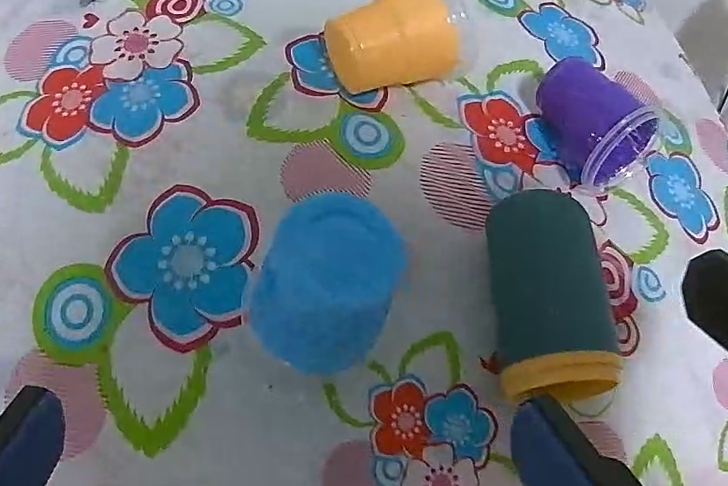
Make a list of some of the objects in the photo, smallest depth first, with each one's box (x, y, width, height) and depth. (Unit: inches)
1. blue plastic cup: [248, 192, 158, 183]; 8.3 in
2. purple plastic cup: [537, 58, 121, 130]; 11.5 in

